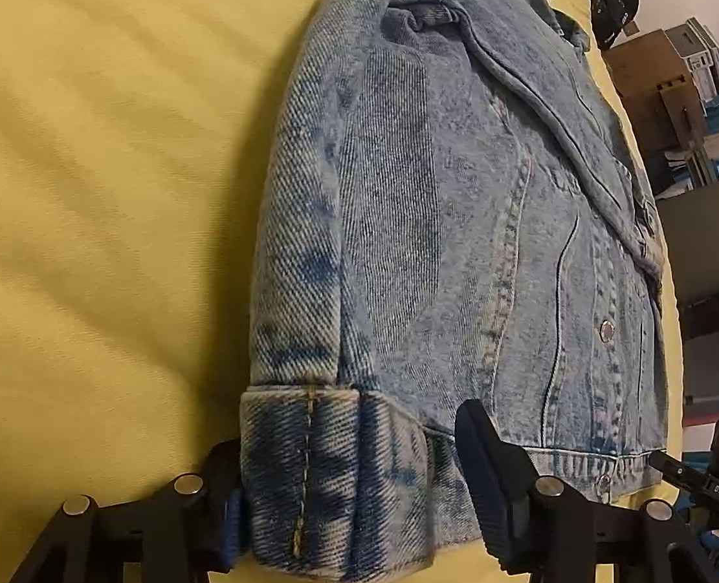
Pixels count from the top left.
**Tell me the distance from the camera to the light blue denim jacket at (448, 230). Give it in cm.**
15.4 centimetres

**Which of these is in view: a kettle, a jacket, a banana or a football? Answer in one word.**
Jacket

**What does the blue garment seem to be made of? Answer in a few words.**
Faded denim fabric

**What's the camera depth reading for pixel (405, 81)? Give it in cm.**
15.1 centimetres

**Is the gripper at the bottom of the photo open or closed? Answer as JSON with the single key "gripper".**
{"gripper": "open"}

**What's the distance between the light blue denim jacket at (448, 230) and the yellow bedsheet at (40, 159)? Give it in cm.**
14.4 centimetres

